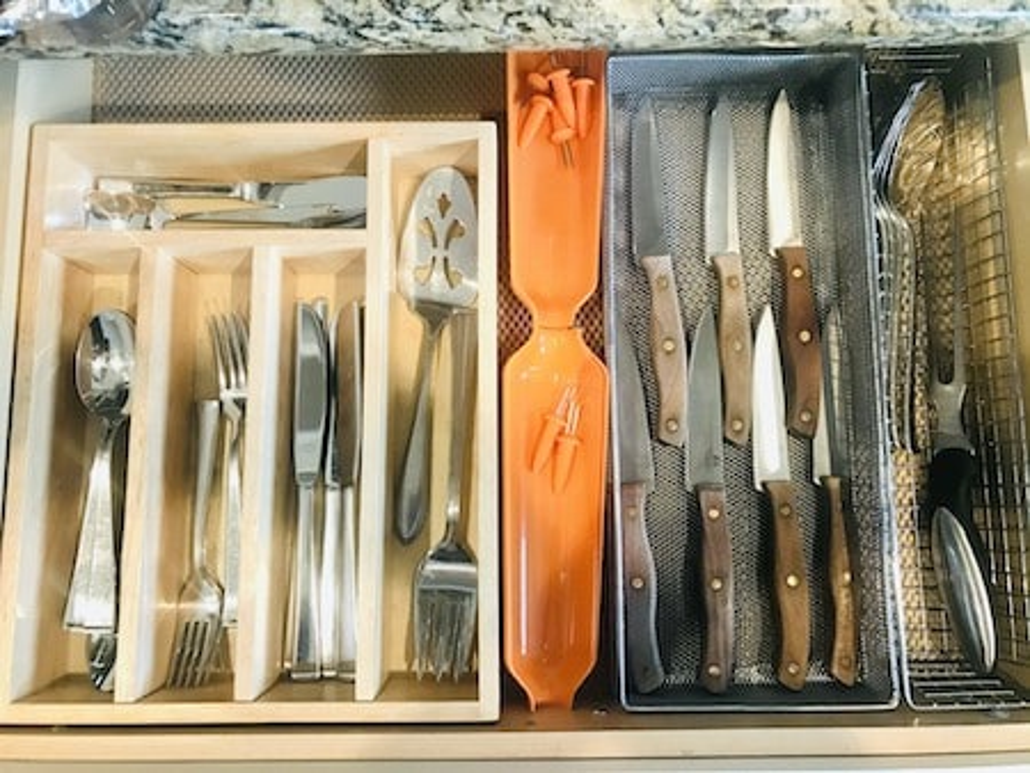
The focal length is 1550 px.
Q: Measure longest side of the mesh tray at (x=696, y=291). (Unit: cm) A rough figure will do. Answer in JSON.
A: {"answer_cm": 39}
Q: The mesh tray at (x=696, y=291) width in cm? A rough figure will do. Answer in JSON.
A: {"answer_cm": 16}
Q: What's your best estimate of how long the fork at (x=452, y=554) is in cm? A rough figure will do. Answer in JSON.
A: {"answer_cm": 21}
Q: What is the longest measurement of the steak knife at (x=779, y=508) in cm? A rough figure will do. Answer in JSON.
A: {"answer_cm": 22}
